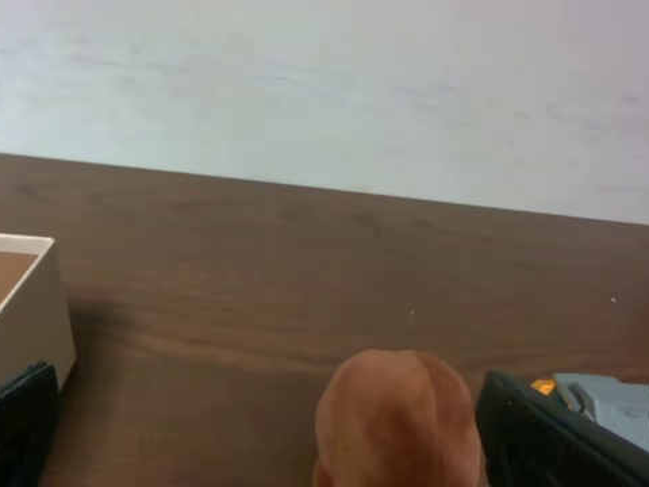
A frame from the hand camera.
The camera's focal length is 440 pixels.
<question>In this image, is the brown plush toy less than 60 mm from the tips of the fingers? Answer yes or no.</question>
<answer>no</answer>
